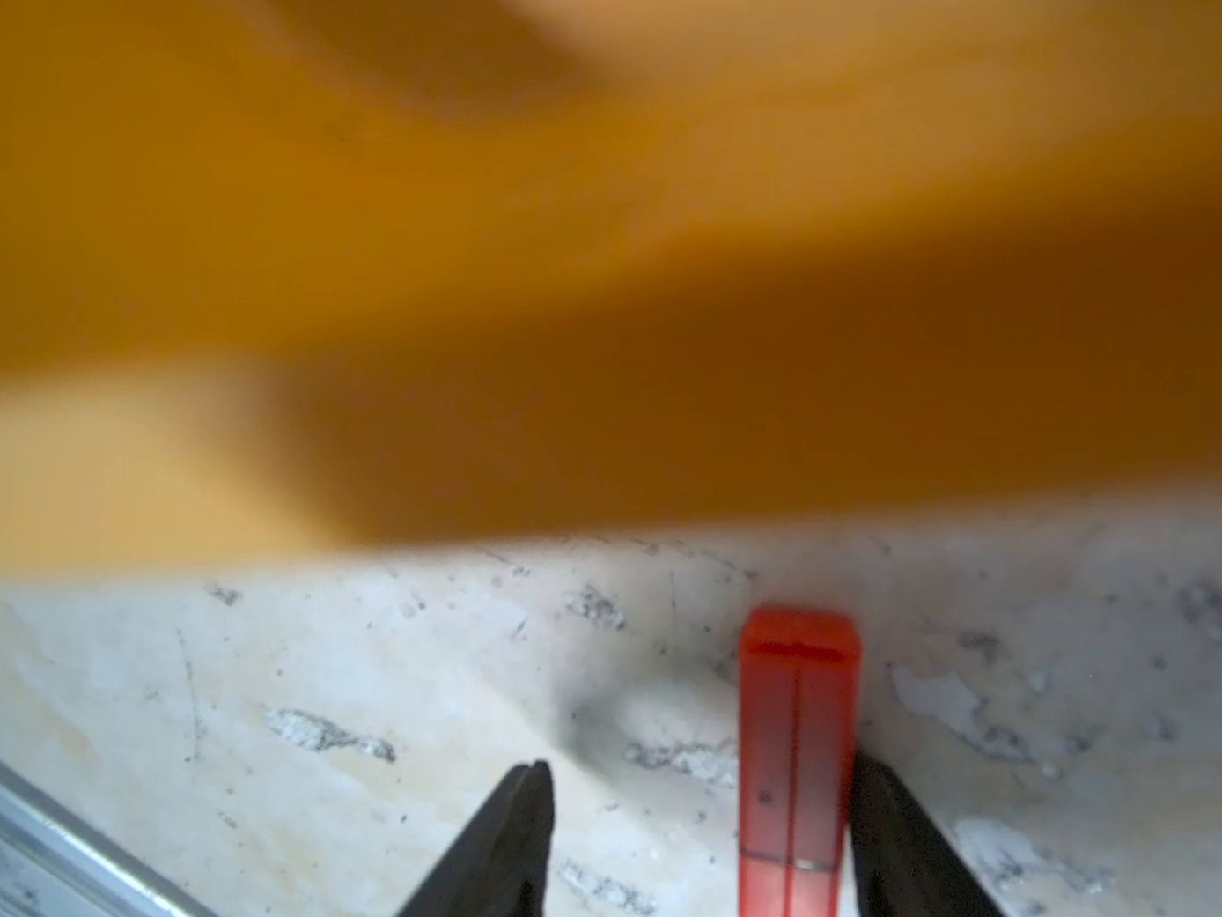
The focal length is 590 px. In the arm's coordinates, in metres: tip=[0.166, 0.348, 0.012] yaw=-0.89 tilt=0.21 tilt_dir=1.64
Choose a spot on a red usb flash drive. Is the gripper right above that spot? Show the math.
Red usb flash drive: at (796, 768)
Going straight down, the gripper lands at: (709, 782)
Error right in the picture ≈ 0.013 m
Error up in the picture ≈ 0.015 m
Picture right, in the arm's axes = (cos(yaw), sin(yaw)) = (cos(-0.89), sin(-0.89)) = (0.629, -0.777)
Picture up, in the arm's axes = (-sin(yaw), cos(yaw)) = (0.777, 0.629)
Move = error right * picture right + error up * picture up = 0.013 * (0.629, -0.777) + 0.015 * (0.777, 0.629) = (0.020, -0.001) m
Target = tip + move = (0.166, 0.348) + (0.020, -0.001) = (0.186, 0.347) m
Distance to move = sqrt(0.020^2 + (-0.001)^2) = 0.02002 m
Lined up (within 0.02 m)? 0.02002 >= 0.02, so no
